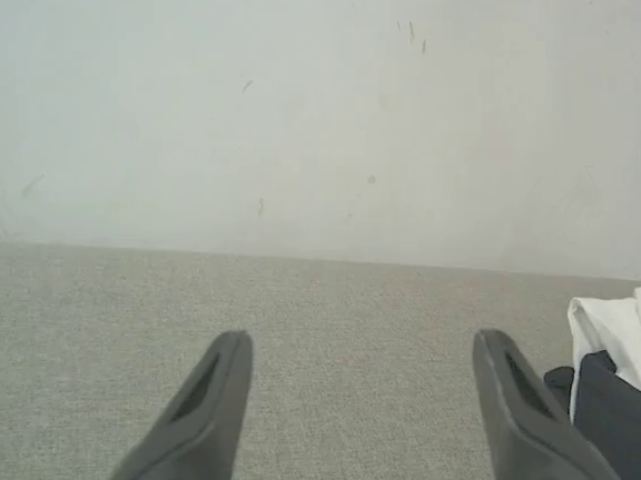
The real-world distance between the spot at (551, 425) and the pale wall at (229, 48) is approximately 53 cm.
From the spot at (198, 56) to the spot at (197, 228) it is 18 cm.
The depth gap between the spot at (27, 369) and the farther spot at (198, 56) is 26 cm.
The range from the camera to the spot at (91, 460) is 24 cm.
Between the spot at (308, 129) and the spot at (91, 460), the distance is 43 cm.
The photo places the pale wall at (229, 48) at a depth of 55 cm.
